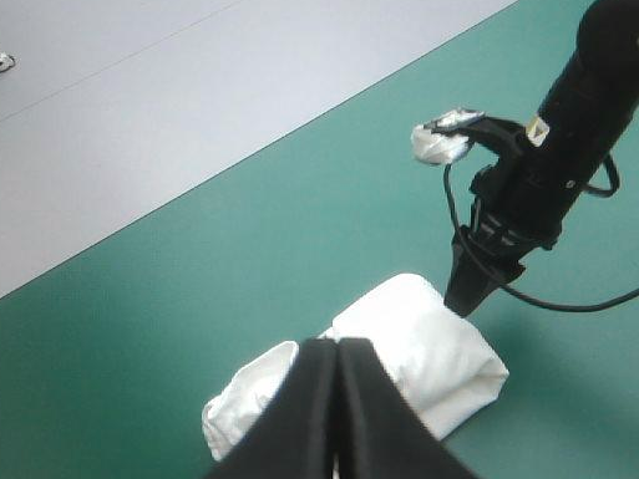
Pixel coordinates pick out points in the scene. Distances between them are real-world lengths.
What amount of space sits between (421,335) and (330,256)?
0.440 feet

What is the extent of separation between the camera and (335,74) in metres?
2.006

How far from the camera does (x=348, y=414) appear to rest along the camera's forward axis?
0.092 m

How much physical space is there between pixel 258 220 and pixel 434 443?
2.067 feet

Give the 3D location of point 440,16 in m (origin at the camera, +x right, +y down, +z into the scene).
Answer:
(0.415, -0.768, 2.093)

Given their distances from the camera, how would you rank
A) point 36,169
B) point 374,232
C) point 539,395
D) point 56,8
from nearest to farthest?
point 539,395
point 374,232
point 36,169
point 56,8

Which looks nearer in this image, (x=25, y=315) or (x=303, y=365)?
(x=303, y=365)

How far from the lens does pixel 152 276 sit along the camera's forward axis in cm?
68.0

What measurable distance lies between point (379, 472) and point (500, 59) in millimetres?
813

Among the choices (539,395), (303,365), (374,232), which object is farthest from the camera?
(374,232)

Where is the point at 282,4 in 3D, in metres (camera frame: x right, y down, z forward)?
(-0.139, -0.881, 2.285)

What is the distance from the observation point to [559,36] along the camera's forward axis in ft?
2.669

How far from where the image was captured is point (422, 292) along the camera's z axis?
0.611 meters

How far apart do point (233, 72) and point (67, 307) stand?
156.7 centimetres

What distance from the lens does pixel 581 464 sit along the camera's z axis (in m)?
0.498

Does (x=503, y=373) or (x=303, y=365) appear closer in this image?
(x=303, y=365)

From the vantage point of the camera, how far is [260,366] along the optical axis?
58.4 centimetres

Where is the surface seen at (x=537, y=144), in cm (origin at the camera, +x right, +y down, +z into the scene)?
(15.3, -6.7, 42.9)

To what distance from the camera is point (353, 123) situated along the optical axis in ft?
2.546

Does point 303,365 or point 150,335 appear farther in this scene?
point 150,335

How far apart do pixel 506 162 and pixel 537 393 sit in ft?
0.710

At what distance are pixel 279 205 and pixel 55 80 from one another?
184.9 cm

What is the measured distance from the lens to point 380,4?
2.185 metres
